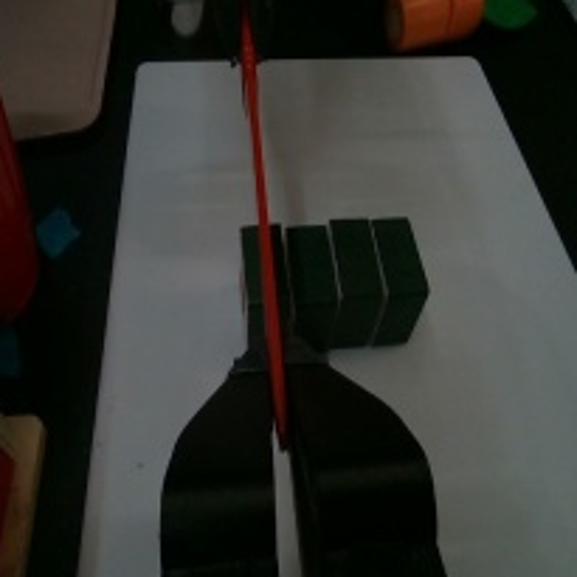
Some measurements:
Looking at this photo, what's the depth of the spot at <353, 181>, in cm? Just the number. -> 29.0
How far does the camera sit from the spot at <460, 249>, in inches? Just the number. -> 10.6
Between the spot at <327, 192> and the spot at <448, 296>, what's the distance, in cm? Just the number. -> 8.9
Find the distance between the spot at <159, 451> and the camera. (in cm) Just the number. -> 19.8
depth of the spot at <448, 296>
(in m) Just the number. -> 0.252
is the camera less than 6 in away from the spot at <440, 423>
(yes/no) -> no
